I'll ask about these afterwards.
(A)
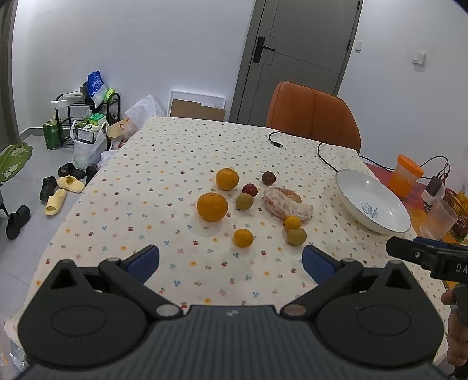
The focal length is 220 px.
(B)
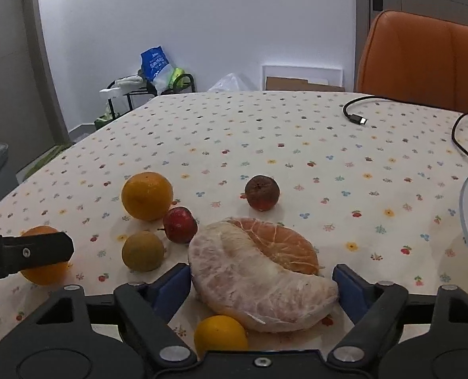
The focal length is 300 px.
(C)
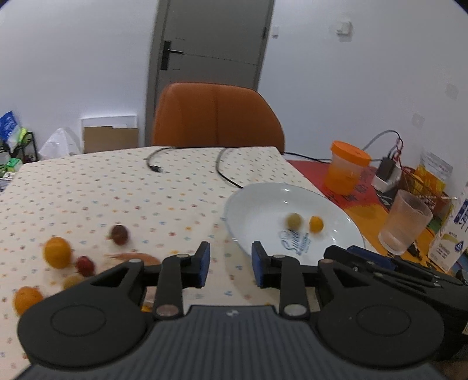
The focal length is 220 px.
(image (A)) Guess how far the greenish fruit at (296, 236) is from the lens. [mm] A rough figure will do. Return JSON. {"value_mm": 292}
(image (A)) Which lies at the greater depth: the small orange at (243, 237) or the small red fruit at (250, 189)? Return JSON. {"value": "small red fruit"}
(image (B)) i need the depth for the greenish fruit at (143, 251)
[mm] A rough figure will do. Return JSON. {"value_mm": 173}
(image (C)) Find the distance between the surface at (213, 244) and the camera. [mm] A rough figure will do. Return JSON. {"value_mm": 278}
